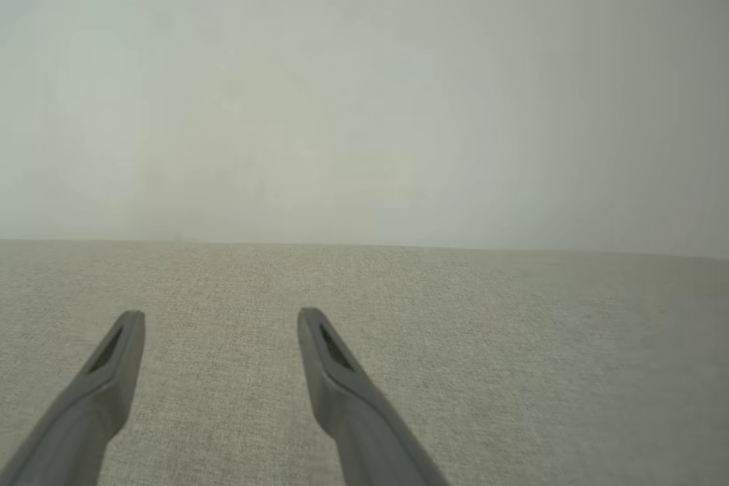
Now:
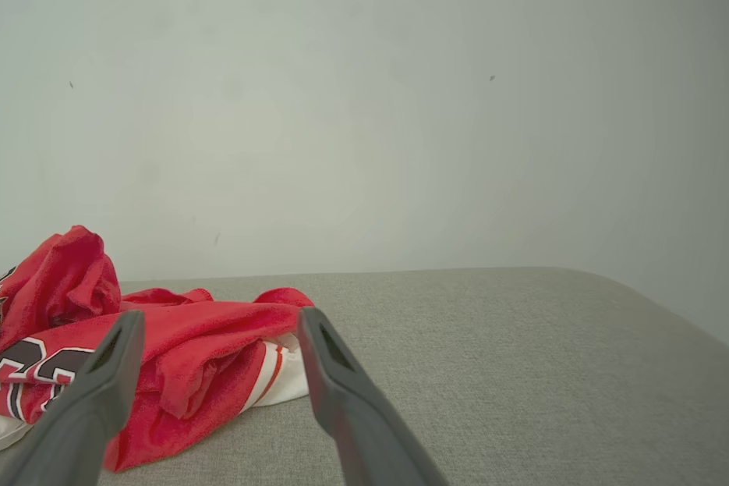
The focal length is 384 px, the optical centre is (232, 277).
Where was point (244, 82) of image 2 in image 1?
out of view
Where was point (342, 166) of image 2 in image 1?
[447, 96]
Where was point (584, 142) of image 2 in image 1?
out of view
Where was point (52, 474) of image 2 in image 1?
on the gripper
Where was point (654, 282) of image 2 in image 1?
out of view
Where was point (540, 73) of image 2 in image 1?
out of view
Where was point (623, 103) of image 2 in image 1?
out of view
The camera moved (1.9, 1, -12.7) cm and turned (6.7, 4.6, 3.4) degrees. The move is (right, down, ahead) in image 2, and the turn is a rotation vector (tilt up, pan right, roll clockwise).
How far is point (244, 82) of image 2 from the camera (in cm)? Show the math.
Match in image 1: out of view, so can't triangulate
Depth by eye ~ 51.8 cm
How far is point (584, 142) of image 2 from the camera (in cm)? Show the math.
Match in image 1: out of view, so can't triangulate
Depth by eye ~ 49.8 cm
